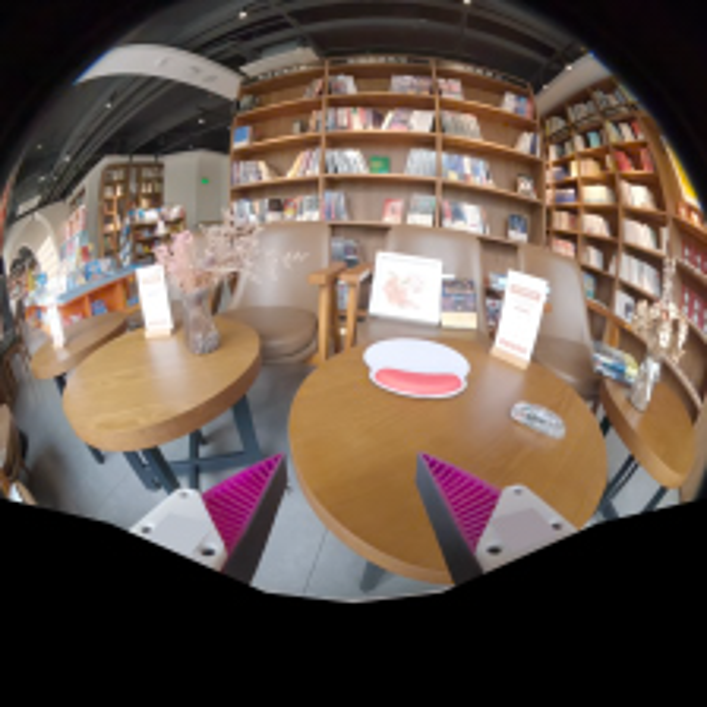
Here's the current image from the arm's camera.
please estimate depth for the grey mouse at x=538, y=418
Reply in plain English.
That's 15.7 inches.
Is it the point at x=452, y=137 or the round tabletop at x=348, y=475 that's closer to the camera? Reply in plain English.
the round tabletop at x=348, y=475
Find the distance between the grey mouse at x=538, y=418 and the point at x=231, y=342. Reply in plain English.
They're about 27.8 inches apart.
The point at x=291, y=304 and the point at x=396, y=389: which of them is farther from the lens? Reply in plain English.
The farther one is the point at x=291, y=304.
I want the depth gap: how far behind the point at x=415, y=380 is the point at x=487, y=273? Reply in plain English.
66.2 inches more distance.
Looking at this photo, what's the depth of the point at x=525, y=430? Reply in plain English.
It's 15.4 inches away.
